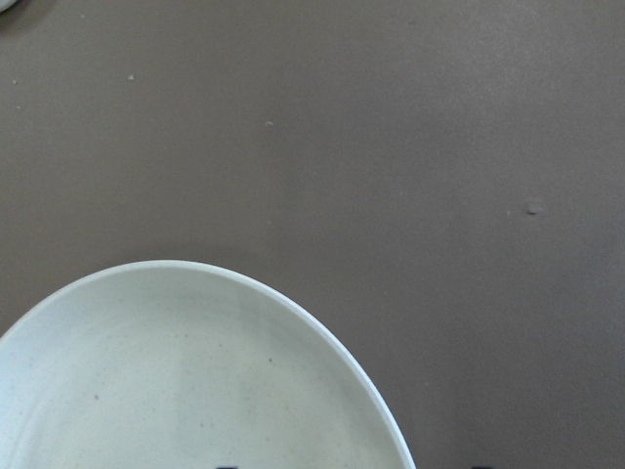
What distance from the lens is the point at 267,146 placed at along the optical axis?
0.21 m

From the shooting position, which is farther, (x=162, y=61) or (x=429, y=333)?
(x=162, y=61)

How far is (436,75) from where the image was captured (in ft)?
0.65

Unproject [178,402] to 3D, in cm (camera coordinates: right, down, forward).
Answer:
(-5.7, 7.2, 19.2)

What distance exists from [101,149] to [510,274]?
0.21 metres

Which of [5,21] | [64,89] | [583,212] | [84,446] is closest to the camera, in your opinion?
[583,212]

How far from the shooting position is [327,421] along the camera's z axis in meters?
0.17

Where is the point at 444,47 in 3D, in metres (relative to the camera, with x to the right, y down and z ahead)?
(0.058, -0.082, 0.198)

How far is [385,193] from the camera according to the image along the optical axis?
0.19 metres

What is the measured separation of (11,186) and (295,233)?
167mm

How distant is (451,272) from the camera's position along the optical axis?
0.18 meters

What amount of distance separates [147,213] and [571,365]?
7.52 inches

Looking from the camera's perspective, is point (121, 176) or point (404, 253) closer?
point (404, 253)

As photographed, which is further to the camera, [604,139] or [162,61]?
[162,61]

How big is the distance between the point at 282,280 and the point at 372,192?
5.4cm

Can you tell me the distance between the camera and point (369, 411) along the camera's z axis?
0.17 m

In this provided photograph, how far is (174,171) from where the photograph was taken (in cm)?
22.1

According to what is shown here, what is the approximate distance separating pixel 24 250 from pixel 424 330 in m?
0.20

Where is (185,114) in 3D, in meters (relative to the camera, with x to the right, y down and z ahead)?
(-0.064, -0.059, 0.227)

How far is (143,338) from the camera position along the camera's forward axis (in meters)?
0.20

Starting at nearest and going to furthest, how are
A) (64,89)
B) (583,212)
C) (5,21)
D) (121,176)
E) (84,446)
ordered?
(583,212) < (84,446) < (121,176) < (64,89) < (5,21)

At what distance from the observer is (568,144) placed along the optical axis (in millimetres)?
176

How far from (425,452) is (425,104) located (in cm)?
14.0
